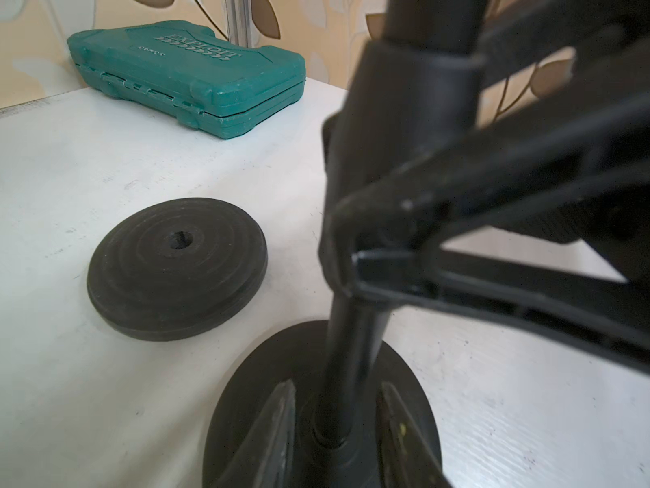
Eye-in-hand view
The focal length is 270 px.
Query: does the camera sit more than 30 inches from the spot at pixel (164, 156)
Result: No.
Query: I'd like the distance from the camera to the spot at pixel (215, 214). (in inches)
Result: 8.2 inches.
Query: What is the true 3D distance from the spot at pixel (198, 123) to the spot at pixel (285, 95) (inches)?
Result: 4.9 inches.
Query: Taking 8 inches as the threshold, is the spot at pixel (285, 95) beyond it from the camera?
Result: Yes.
Query: what is distance of the spot at pixel (198, 123) to the camera
(in inches)
Result: 12.6 inches.
